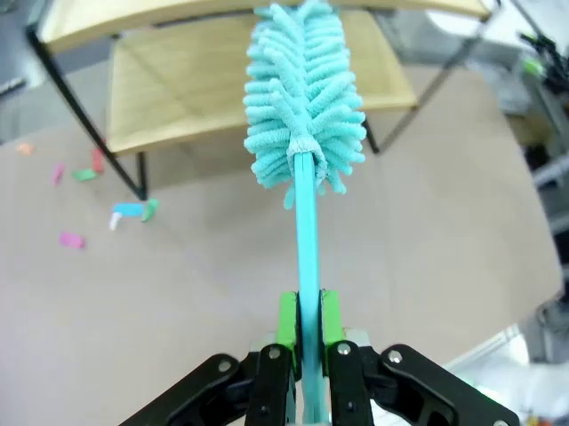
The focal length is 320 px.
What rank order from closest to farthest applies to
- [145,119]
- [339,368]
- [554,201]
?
[339,368]
[145,119]
[554,201]

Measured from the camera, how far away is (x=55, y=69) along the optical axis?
18.1 centimetres

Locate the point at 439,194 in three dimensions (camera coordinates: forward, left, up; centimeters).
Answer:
(55.0, -27.7, 4.4)

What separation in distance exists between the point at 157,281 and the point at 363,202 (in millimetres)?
347

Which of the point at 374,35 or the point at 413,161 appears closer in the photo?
the point at 374,35

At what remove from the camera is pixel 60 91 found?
20.4cm

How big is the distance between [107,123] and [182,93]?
251 millimetres

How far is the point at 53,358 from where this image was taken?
1.251 ft

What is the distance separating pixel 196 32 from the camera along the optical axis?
15.28 inches

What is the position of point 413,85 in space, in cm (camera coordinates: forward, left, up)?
(61.9, -26.8, 28.6)

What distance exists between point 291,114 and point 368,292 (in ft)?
1.286

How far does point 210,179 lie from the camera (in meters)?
0.500

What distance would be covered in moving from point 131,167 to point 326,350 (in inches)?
19.21

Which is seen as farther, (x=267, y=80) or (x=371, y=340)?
(x=371, y=340)

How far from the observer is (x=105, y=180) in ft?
1.558

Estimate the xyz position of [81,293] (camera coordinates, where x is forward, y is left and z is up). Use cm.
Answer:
(42.0, 32.1, -11.6)

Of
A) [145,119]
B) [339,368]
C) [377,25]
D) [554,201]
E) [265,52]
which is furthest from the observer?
[554,201]

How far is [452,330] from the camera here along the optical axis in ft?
1.586

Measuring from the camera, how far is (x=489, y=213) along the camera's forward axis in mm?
557

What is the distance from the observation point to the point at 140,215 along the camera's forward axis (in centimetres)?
46.8

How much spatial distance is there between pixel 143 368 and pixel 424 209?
526 mm

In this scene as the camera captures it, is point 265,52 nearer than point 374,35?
Yes

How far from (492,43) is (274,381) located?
1.108 meters
